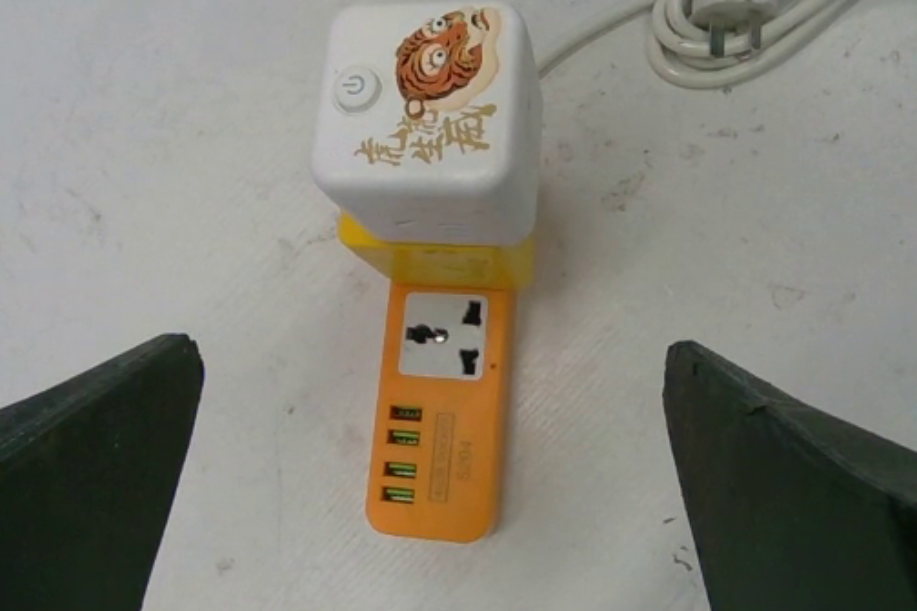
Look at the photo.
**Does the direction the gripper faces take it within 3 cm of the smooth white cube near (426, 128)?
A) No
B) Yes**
B

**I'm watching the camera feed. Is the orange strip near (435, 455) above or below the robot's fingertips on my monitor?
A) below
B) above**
A

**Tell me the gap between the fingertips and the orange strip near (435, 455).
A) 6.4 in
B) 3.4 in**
A

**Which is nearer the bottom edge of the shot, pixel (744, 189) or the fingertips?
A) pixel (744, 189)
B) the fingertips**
B

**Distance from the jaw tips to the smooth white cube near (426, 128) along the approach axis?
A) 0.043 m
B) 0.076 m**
B

